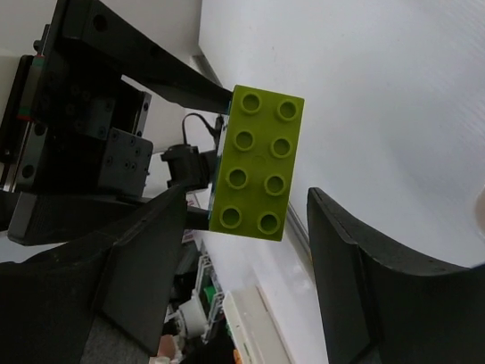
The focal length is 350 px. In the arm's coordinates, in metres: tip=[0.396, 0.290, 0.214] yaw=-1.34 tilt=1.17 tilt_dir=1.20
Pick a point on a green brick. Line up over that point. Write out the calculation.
Green brick: pixel (252, 186)
Where the gripper would land: (250, 191)
Error right in the picture ~ 0.003 m
Error up in the picture ~ 0.003 m
Picture right, in the arm's axes = (cos(yaw), sin(yaw)) = (cos(-1.34), sin(-1.34)) = (0.229, -0.973)
Picture up, in the arm's axes = (-sin(yaw), cos(yaw)) = (0.973, 0.229)
Move = error right * picture right + error up * picture up = 0.003 * (0.229, -0.973) + 0.003 * (0.973, 0.229) = (0.004, -0.002) m
Goal = tip + move = (0.396, 0.290) + (0.004, -0.002) = (0.400, 0.288) m
Distance to move = sqrt(0.004**2 + (-0.002)**2) = 0.004 m
Lined up to begin with (within 0.02 m)? 0.004 < 0.02, so yes
